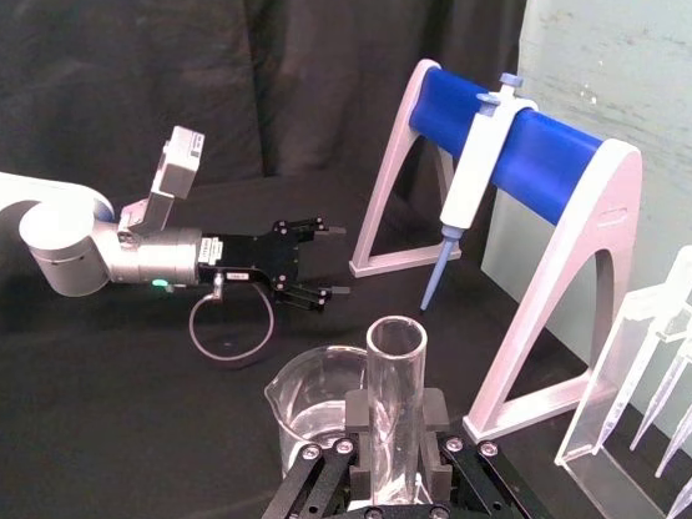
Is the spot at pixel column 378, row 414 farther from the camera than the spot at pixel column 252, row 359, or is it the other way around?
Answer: spot at pixel column 252, row 359
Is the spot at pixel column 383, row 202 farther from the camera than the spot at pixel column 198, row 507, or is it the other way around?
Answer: spot at pixel column 383, row 202
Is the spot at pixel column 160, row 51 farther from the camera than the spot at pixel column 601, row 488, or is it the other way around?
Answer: spot at pixel column 160, row 51
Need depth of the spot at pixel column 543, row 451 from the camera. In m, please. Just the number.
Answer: 0.444
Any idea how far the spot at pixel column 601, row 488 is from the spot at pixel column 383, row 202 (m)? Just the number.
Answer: 0.377
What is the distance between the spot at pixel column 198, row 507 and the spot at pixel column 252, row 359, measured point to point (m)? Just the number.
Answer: 0.163
